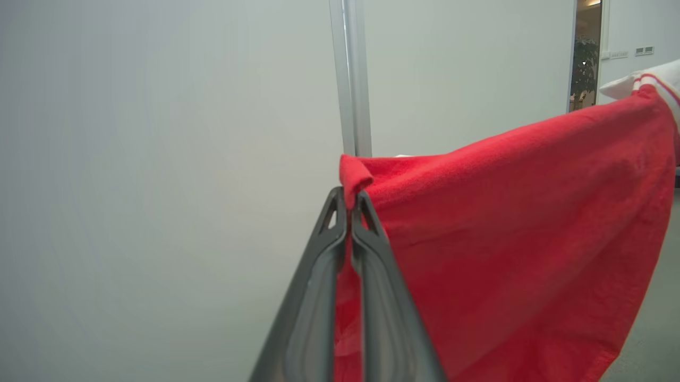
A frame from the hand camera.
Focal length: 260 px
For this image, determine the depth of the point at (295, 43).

It's roughly 42.7 cm from the lens.

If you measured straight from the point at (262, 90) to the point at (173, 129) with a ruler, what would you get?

The distance is about 14.0 cm.

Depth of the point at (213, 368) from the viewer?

43.7 cm.

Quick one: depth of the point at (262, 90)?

I'd estimate 40.2 cm.

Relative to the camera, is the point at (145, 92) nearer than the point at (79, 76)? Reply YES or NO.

NO.

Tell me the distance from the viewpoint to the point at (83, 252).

Roughly 28.6 cm.

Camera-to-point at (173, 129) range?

Its depth is about 33.1 cm.

